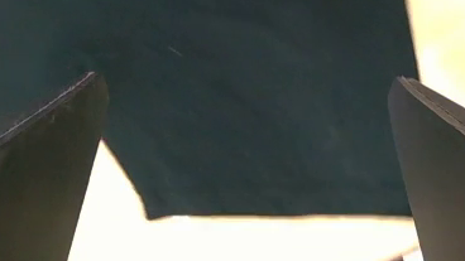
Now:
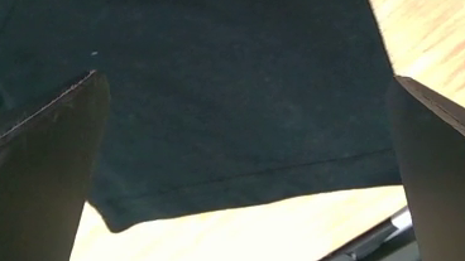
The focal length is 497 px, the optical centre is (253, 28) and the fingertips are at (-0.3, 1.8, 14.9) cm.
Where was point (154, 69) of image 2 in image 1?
[221, 74]
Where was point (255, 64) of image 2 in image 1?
[308, 85]
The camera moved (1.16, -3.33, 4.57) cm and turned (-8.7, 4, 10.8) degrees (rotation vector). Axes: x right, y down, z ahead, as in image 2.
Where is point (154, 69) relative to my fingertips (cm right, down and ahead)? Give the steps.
Match in image 1: (221, 74)
Lens distortion: small
Without the rotation = (221, 74) rotated by (8.7, -4, -10.8) degrees = (188, 7)
Parallax in y = 7 − 69 = -62 px
Pixels from centre = 7 − 28 = -21 px
Depth = (focal length × move down − pixels from centre × move ahead) / parallax = (497 × (-3.33) − (-21) × 4.57) / (-62) = (-1655.01 − (-95.97)) / (-62) = -1559.04 / (-62) = 25.1 cm
Right of the camera = (x − centre x) × depth / focal length = (154 − 253) × 25.1 / 497 = -5.0 cm
Down from the camera = (y − centre y) × depth / focal length = (69 − 28) × 25.1 / 497 = 2.1 cm
Offset = (right, down, depth) − fingertips = (-5.0, 2.1, 25.1) − (-0.3, 1.8, 14.9) = (-4.7, 0.3, 10.2) cm
Is that point where the fingertips would close? no
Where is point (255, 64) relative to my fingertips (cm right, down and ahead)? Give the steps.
Match in image 1: (308, 85)
Lens distortion: small
Without the rotation = (308, 85) rotated by (8.7, -4, -10.8) degrees = (276, 2)
Parallax in y = 2 − 64 = -62 px
Pixels from centre = 2 − 28 = -26 px
Depth = (focal length × move down − pixels from centre × move ahead) / parallax = (497 × (-3.33) − (-26) × 4.57) / (-62) = (-1655.01 − (-118.82)) / (-62) = -1536.19 / (-62) = 24.8 cm
Right of the camera = (x − centre x) × depth / focal length = (255 − 253) × 24.8 / 497 = 0.1 cm
Down from the camera = (y − centre y) × depth / focal length = (64 − 28) × 24.8 / 497 = 1.8 cm
Offset = (right, down, depth) − fingertips = (0.1, 1.8, 24.8) − (-0.3, 1.8, 14.9) = (0.4, 0.0, 9.9) cm
Is that point where the fingertips would close? no
